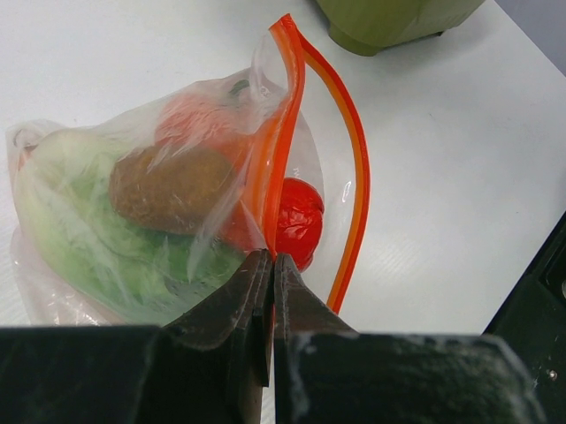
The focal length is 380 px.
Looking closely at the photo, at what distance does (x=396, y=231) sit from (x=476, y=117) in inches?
8.95

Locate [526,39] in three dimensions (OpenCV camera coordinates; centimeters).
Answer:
(39.5, -28.0, 61.5)

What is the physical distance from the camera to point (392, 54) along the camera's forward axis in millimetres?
501

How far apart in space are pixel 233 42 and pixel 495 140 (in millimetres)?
358

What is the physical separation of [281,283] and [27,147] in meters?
0.29

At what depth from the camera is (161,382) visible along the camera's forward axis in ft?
0.12

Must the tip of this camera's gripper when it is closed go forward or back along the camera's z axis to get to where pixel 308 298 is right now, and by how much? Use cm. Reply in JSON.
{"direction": "back", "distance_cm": 5.2}

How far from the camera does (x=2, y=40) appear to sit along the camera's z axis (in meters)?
0.35

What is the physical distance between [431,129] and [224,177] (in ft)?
1.24

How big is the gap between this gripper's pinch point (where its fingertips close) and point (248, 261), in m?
0.02

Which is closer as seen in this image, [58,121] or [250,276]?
[250,276]

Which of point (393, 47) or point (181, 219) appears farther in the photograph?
point (393, 47)

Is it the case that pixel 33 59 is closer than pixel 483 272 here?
Yes

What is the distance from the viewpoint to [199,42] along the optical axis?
0.41m

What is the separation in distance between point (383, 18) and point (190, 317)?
0.43m

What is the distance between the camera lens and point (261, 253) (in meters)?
0.14

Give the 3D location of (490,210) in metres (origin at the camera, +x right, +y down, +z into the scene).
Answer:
(0.251, -0.001, 0.459)

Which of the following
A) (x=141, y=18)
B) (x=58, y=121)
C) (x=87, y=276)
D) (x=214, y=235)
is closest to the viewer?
(x=214, y=235)

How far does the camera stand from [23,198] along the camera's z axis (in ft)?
0.86

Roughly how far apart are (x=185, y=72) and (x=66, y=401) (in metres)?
0.41

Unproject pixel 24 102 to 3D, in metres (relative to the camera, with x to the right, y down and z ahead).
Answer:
(-0.227, -0.096, 0.336)

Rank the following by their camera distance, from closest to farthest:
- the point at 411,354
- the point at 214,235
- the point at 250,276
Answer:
the point at 411,354 → the point at 250,276 → the point at 214,235

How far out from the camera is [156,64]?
38.9cm

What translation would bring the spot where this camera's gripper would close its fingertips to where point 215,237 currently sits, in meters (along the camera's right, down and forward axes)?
(-0.027, -0.007, 0.023)

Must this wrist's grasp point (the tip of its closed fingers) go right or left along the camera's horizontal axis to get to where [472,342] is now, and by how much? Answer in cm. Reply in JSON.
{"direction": "right", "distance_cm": 2.0}

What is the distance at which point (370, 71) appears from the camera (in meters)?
0.48

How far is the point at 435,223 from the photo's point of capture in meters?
0.43
